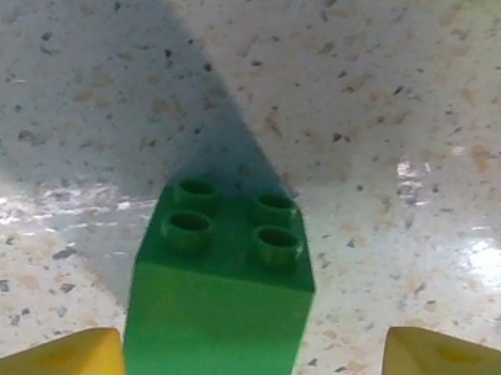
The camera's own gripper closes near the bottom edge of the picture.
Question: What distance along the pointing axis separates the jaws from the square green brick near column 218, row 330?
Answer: 0.7 centimeters.

